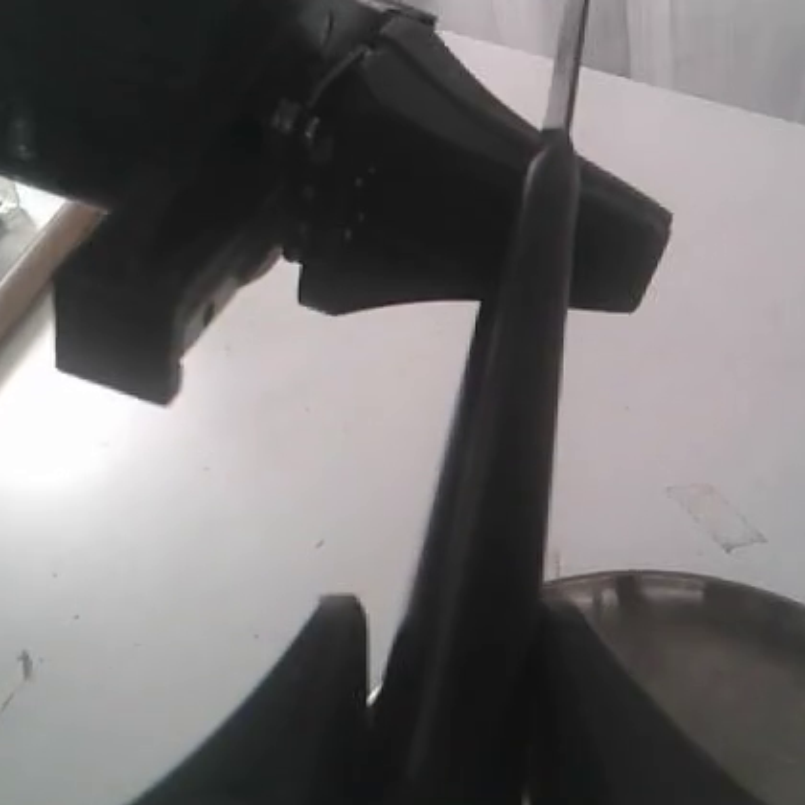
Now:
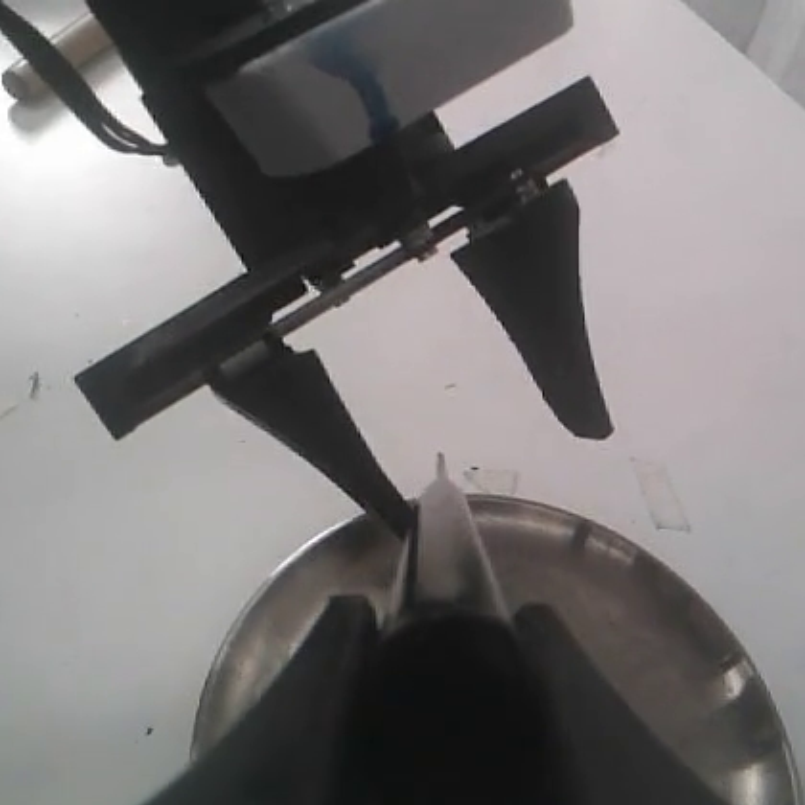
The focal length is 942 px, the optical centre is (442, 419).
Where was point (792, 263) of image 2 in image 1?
[752, 237]
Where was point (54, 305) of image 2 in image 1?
[29, 575]
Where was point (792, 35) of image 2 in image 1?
[663, 45]
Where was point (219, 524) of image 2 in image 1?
hidden
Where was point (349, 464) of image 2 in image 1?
moved
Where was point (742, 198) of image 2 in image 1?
[676, 199]
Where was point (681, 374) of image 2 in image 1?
[685, 385]
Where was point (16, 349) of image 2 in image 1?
[0, 634]
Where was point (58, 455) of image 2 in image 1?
[68, 727]
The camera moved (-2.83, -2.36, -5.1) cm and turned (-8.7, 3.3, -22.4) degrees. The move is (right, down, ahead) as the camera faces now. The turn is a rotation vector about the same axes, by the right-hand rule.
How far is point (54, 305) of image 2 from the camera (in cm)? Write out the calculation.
Same point in image 1: (29, 575)
Lens distortion: small
Without the rotation = (29, 575) rotated by (8.7, -3.3, 22.4) degrees = (-37, 253)
Shift in x = -37 − 54 = -91 px
Pixels from centre = -37 − 442 = -479 px
Depth = (focal length × move right − pixels from centre × move ahead) ÷ shift = (942 × (-2.83) − (-479) × (-5.1)) ÷ (-91) = (-2665.86 − 2442.9) ÷ (-91) = -5108.76 ÷ (-91) = 56.1 cm
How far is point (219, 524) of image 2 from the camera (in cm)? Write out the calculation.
Same point in image 1: hidden, so can't triangulate
Depth by eye ≈ 48.4 cm
